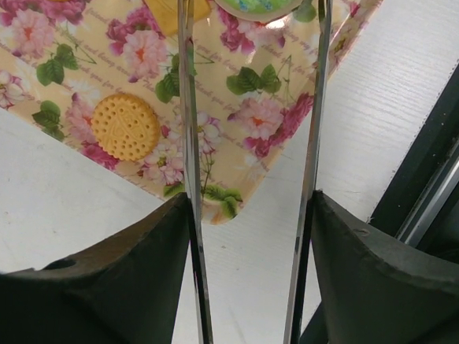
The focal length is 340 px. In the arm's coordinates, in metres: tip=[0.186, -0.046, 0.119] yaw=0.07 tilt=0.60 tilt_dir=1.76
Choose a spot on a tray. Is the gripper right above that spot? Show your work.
Tray: pixel (42, 54)
Spot straight below the gripper: (263, 143)
Error right in the image ≈ -0.156 m
Error up in the image ≈ 0.063 m
Image right, in the arm's axes = (cos(yaw), sin(yaw)) = (cos(0.07), sin(0.07)) = (0.998, 0.070)
Image up, in the arm's axes = (-sin(yaw), cos(yaw)) = (-0.070, 0.998)
Move = error right × image right + error up × image up = -0.156 × (0.998, 0.070) + 0.063 × (-0.070, 0.998) = (-0.160, 0.052) m
New position = tip + move = (0.186, -0.046) + (-0.160, 0.052) = (0.026, 0.006) m
Length of the move = √((-0.160)² + 0.052²) = 0.168 m
Lined up (within 0.02 m)? 0.168 ≥ 0.02, so no
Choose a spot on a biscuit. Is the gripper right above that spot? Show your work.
Biscuit: pixel (124, 123)
Spot straight below the gripper: (263, 143)
Error right in the image ≈ -0.097 m
Error up in the image ≈ 0.017 m
Image right, in the arm's axes = (cos(yaw), sin(yaw)) = (cos(0.07), sin(0.07)) = (0.998, 0.070)
Image up, in the arm's axes = (-sin(yaw), cos(yaw)) = (-0.070, 0.998)
Move = error right × image right + error up × image up = -0.097 × (0.998, 0.070) + 0.017 × (-0.070, 0.998) = (-0.098, 0.010) m
New position = tip + move = (0.186, -0.046) + (-0.098, 0.010) = (0.088, -0.036) m
Length of the move = √((-0.098)² + 0.010²) = 0.099 m
Lined up (within 0.02 m)? 0.099 ≥ 0.02, so no
